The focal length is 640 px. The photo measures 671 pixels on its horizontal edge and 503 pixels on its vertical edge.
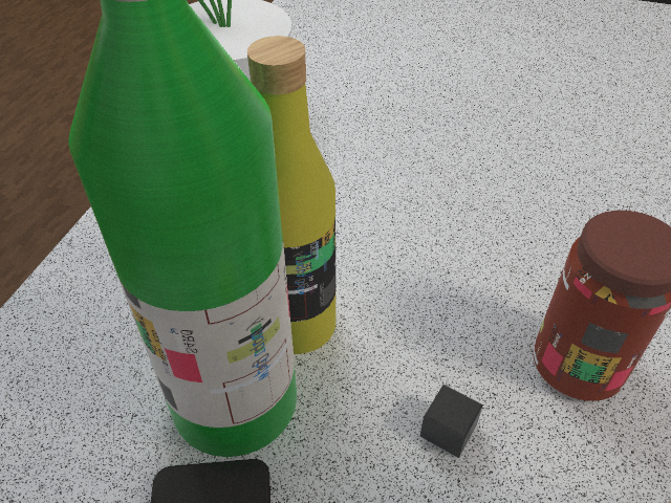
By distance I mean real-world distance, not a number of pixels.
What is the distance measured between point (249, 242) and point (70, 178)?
1.670 meters

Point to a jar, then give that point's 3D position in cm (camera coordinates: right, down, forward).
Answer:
(606,305), at (15.9, 3.2, 37.3)

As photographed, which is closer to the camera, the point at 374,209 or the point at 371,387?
the point at 371,387

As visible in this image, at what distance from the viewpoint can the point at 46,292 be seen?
0.517 metres

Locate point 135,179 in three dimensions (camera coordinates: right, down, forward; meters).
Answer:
(-0.079, -0.028, 0.250)

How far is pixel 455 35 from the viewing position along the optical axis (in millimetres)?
807

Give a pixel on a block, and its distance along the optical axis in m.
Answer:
[451,420], 0.405 m

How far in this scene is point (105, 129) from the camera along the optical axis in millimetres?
248

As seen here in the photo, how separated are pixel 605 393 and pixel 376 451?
161mm

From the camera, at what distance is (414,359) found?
0.471 m

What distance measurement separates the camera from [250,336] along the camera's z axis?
337 millimetres

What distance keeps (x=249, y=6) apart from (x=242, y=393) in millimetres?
411

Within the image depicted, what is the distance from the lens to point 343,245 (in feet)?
1.813

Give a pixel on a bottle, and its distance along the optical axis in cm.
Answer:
[299, 191], 36.9 cm

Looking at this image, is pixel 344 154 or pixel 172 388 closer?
pixel 172 388

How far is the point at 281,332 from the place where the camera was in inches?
14.37

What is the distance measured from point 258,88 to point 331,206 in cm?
9.2

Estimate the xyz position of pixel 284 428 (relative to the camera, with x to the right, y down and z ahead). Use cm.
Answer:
(-3.5, 12.0, 43.2)

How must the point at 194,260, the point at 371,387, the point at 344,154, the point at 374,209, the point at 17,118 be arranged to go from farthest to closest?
the point at 17,118 > the point at 344,154 > the point at 374,209 > the point at 371,387 > the point at 194,260

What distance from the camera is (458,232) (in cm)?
56.3
